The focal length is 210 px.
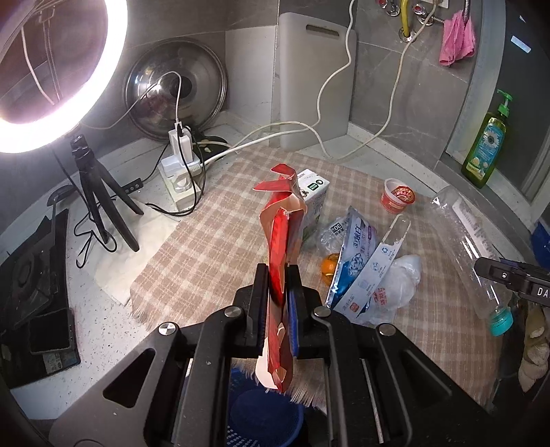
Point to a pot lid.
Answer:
[175,93]

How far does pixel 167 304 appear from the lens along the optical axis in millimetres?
240

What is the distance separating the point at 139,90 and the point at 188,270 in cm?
45.5

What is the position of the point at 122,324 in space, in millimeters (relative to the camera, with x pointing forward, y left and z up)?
(220, 224, -157)

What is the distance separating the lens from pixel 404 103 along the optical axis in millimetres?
442

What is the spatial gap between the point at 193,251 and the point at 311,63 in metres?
0.473

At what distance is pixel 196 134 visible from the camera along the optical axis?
517mm

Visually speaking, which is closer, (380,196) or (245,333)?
(245,333)

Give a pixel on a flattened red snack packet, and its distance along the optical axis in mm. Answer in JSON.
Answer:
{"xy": [280, 241], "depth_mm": 98}

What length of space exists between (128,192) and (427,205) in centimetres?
70.0

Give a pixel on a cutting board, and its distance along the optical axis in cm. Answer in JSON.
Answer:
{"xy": [315, 83], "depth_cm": 43.6}

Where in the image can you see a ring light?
(65, 69)

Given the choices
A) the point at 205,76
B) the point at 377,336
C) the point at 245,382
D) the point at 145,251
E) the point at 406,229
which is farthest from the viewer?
the point at 205,76

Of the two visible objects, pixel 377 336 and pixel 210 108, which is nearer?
pixel 377 336

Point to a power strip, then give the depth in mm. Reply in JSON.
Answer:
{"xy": [182, 172], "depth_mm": 355}

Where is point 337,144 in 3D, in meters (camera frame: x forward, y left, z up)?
(0.586, -0.183, 0.217)

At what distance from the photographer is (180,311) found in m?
0.237

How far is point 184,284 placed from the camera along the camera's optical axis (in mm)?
270

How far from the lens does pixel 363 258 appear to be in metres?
0.263

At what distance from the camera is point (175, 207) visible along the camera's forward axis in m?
0.378

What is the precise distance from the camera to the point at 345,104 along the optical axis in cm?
55.4

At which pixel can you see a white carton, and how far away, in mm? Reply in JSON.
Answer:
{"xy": [315, 203], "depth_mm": 271}

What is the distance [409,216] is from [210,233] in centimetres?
39.8
